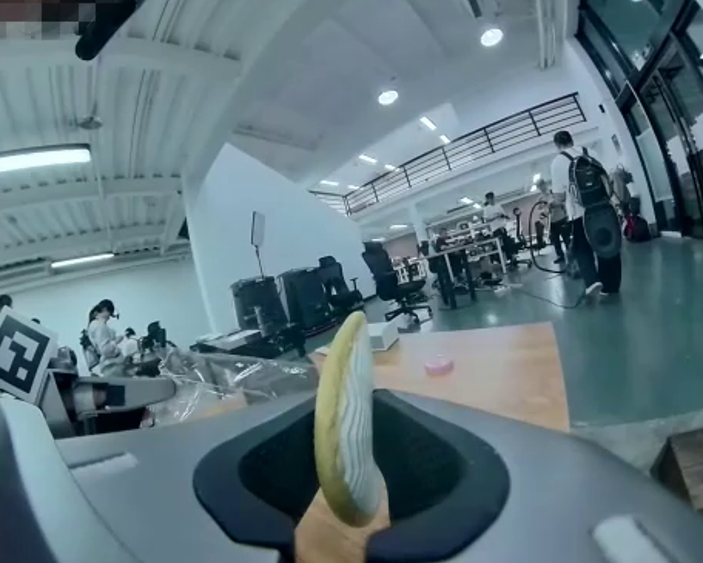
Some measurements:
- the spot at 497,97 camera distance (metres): 4.3
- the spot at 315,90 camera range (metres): 4.7
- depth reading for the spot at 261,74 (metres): 1.3
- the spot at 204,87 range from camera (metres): 1.4
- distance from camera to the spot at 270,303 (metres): 2.9
